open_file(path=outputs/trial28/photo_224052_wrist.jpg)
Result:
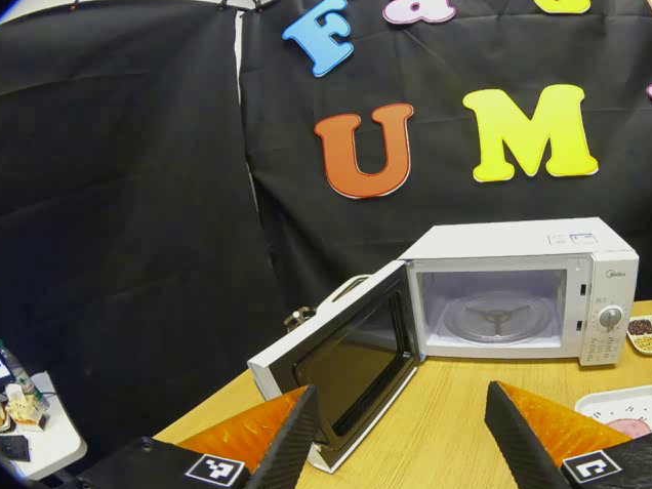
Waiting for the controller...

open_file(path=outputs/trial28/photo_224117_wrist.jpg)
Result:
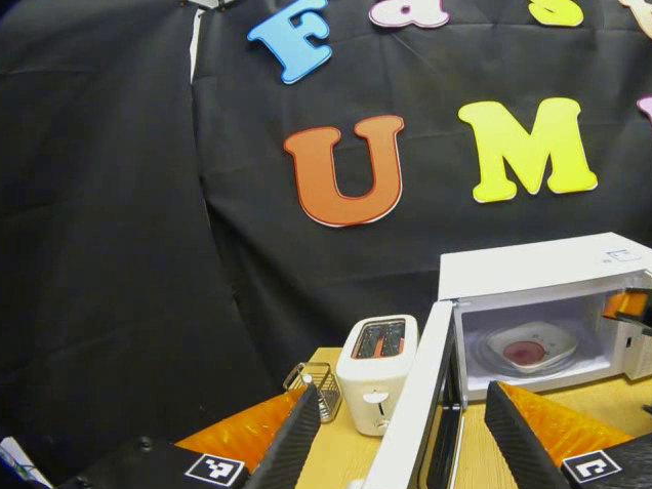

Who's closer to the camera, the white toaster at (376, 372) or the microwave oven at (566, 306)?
the white toaster

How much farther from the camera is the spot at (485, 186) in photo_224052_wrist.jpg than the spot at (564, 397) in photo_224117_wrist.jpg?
41.2 cm

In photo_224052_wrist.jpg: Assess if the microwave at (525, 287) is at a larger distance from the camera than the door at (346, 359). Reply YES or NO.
YES

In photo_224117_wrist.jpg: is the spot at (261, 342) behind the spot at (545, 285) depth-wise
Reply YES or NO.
YES

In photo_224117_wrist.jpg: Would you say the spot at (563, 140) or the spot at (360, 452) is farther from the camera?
the spot at (563, 140)

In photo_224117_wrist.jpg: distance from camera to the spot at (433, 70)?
approximately 73.3 cm

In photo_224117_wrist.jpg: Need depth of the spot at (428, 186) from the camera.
approximately 77.7 cm

